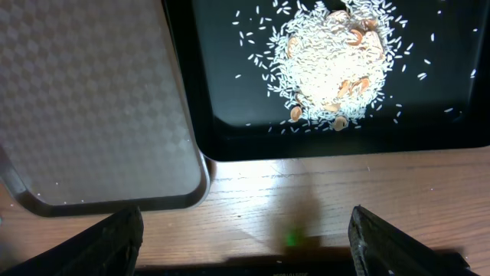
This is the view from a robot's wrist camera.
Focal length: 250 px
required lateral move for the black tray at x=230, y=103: left
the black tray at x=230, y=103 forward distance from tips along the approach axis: 18 cm
